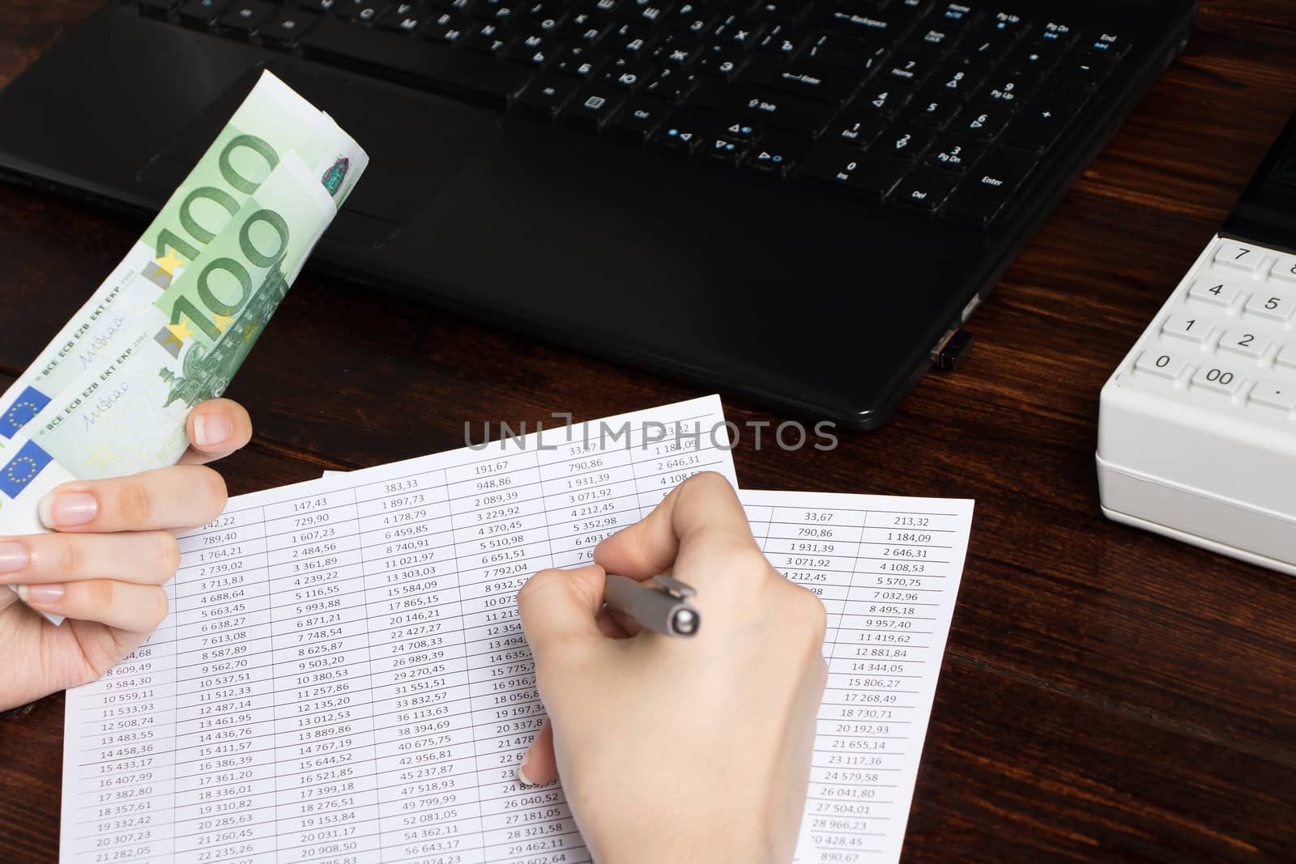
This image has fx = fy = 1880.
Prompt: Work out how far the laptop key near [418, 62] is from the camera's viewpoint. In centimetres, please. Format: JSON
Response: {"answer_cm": 81.9}

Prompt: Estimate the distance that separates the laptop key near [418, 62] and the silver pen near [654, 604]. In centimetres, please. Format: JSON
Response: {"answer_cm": 35.2}

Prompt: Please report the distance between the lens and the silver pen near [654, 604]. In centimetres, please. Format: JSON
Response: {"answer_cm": 55.7}

